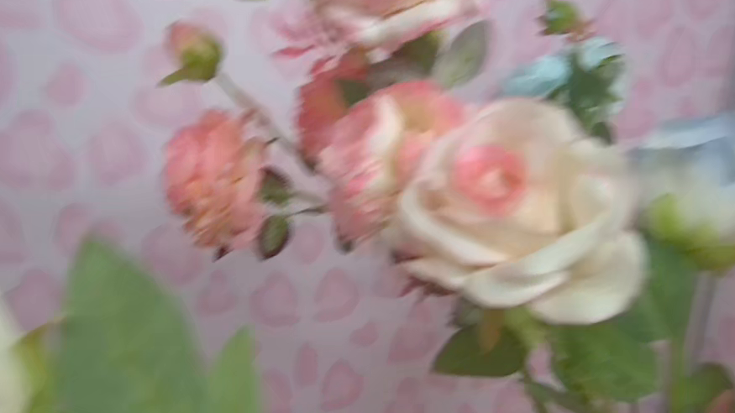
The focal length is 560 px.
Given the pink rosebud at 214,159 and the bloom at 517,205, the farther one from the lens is the pink rosebud.
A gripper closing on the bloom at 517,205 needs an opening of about 7.6 centimetres.
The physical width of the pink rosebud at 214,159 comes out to 5.3 centimetres.
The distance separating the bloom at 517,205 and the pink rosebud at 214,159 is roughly 17.2 centimetres.
